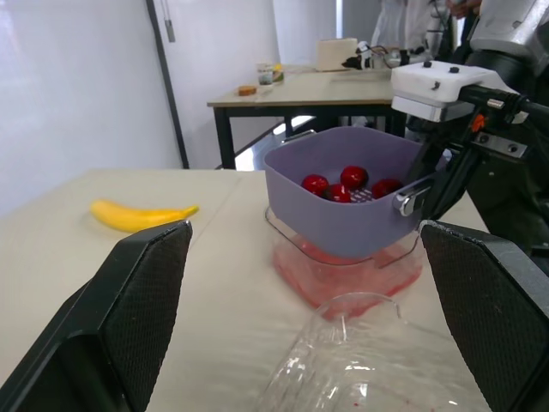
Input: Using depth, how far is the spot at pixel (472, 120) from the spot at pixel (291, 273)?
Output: 23.3cm
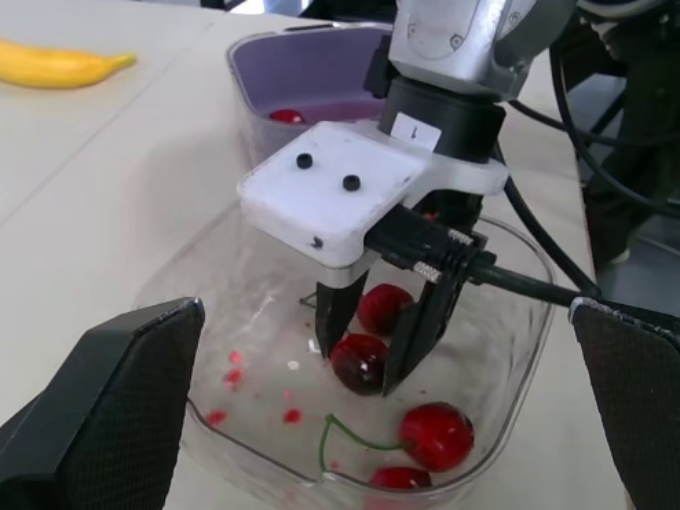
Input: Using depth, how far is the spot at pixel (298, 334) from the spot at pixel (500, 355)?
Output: 11.1cm
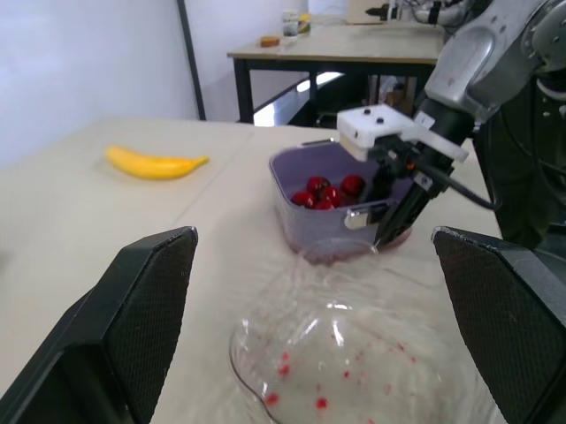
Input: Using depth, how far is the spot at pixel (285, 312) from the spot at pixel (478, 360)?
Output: 24.8cm
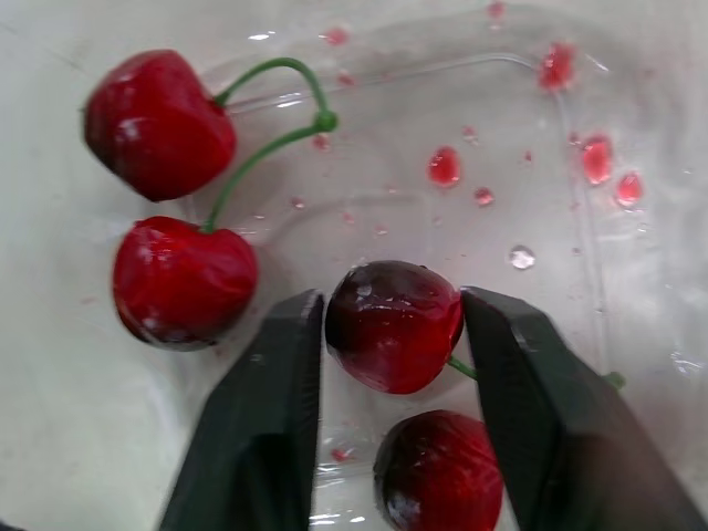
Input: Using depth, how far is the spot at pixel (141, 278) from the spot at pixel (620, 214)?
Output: 11.6cm
